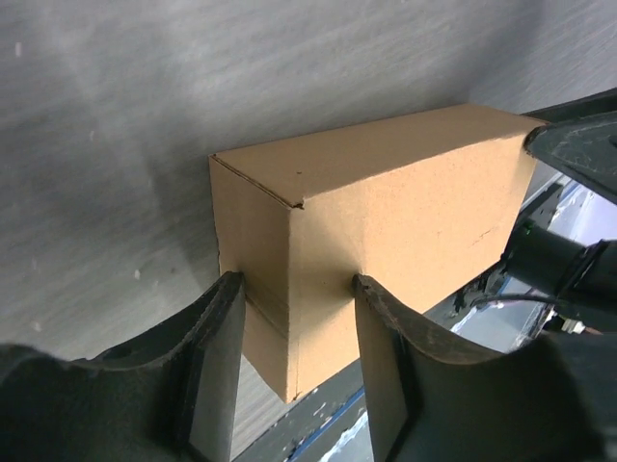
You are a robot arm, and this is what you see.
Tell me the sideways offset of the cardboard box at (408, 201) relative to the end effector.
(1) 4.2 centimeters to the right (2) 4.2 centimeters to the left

(1) 4.2 centimeters to the right

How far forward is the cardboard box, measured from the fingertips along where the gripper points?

2.1 centimeters

